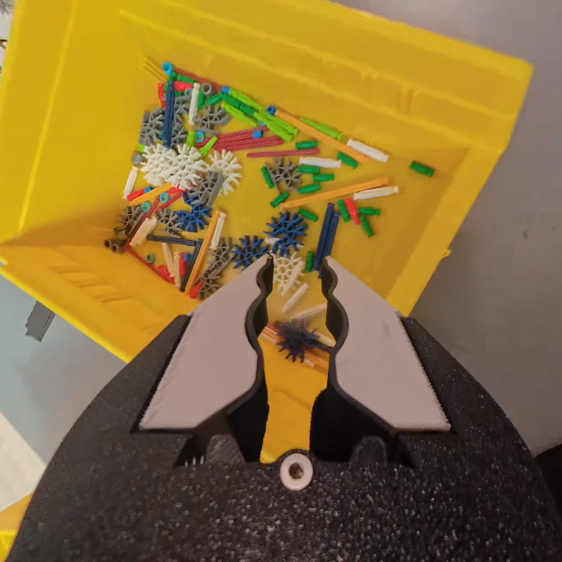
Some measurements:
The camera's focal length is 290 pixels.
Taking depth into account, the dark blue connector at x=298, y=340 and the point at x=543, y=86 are 247 mm apart.
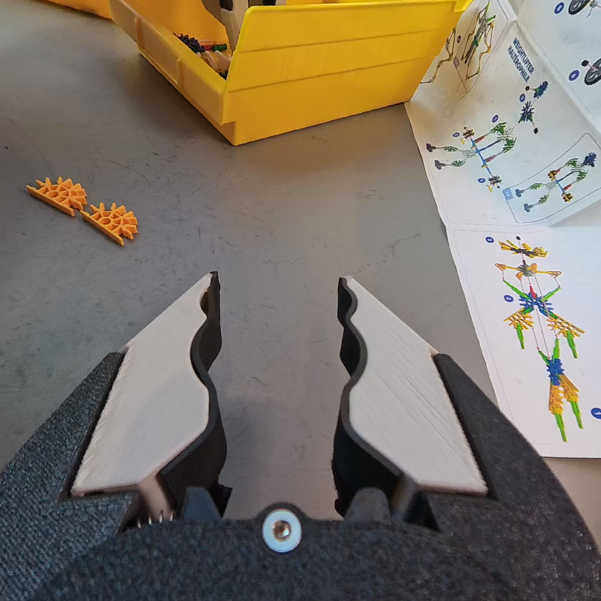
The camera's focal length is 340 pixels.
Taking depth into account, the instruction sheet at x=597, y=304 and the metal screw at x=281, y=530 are 290 mm apart.
